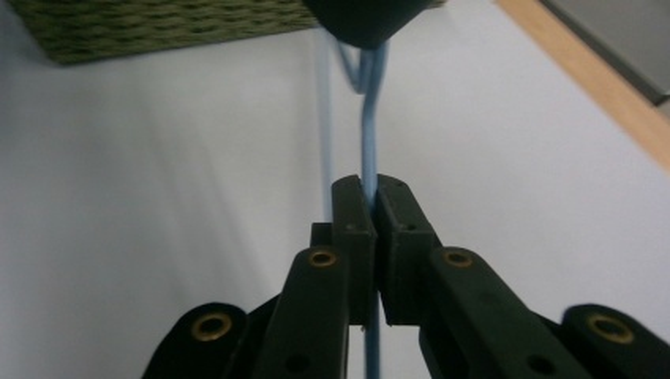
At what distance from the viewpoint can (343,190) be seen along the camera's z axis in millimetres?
109

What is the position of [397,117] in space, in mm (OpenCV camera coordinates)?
(52, -59, 286)

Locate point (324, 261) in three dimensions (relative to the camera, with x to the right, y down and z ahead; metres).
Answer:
(-0.002, 0.016, 0.074)

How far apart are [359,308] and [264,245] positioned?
0.146 meters

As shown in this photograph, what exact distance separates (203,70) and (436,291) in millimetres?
276

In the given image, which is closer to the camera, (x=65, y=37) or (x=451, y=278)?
(x=451, y=278)

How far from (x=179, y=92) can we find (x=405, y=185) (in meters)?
0.226

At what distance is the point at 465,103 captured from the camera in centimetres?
30.5

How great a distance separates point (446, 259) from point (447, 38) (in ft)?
1.094

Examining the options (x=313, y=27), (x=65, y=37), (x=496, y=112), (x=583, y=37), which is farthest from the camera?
(x=583, y=37)

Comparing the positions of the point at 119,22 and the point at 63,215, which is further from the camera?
the point at 119,22

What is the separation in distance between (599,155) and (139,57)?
39.8 cm

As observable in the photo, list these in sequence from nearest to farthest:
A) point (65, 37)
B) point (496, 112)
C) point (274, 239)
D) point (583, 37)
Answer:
point (274, 239) < point (65, 37) < point (496, 112) < point (583, 37)

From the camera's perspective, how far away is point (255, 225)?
0.225m

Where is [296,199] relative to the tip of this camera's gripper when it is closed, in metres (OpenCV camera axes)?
(-0.035, 0.001, 0.125)

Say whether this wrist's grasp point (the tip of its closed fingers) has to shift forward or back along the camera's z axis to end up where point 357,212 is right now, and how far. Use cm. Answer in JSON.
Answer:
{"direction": "back", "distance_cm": 2.3}

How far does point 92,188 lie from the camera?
0.221 meters

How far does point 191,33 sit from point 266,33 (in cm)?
6.4

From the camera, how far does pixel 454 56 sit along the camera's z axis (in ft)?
1.101

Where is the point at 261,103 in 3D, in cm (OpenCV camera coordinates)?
(-5.8, -6.8, 27.4)

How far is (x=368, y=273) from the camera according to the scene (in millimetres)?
81

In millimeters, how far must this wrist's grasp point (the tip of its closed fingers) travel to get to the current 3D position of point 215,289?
130

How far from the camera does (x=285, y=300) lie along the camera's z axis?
61 mm

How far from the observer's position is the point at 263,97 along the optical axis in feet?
0.908

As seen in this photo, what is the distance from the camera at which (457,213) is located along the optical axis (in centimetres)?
24.9

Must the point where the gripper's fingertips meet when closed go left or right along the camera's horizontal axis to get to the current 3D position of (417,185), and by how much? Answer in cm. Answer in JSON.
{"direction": "right", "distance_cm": 5.3}
